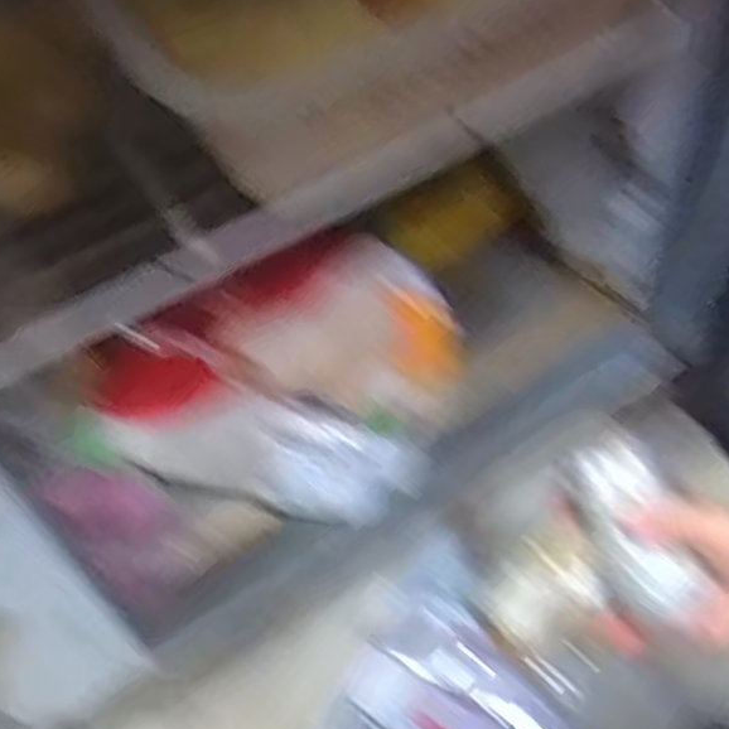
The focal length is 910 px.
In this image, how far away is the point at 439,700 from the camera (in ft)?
2.52

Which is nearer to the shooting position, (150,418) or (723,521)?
(723,521)

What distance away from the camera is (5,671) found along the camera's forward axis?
0.56 metres

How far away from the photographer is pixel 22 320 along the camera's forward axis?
604mm

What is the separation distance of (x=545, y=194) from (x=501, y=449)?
22.7 centimetres

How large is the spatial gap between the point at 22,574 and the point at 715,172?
527 millimetres

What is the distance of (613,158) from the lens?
70.7 cm

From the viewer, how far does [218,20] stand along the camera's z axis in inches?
16.01

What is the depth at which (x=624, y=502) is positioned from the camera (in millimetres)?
535

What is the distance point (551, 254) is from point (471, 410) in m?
0.18

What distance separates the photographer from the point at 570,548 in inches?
21.39

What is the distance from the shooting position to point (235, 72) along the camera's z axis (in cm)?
41.6

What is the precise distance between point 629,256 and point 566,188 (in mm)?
81

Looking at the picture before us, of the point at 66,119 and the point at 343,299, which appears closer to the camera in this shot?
the point at 66,119

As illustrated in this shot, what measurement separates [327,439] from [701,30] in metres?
0.37

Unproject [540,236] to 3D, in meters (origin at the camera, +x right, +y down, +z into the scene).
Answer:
(0.167, -0.125, 0.871)

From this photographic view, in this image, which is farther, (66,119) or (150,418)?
(150,418)

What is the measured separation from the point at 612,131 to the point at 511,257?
0.814 feet

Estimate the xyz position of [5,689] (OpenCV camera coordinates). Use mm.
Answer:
(-223, 198, 576)

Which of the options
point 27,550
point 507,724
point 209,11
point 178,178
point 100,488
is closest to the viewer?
point 209,11

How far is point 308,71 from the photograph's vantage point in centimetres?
40.7

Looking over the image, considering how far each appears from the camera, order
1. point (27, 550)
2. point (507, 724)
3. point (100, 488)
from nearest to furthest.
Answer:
1. point (27, 550)
2. point (100, 488)
3. point (507, 724)

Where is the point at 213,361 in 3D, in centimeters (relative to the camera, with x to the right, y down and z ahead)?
(-11.8, -0.5, 70.5)
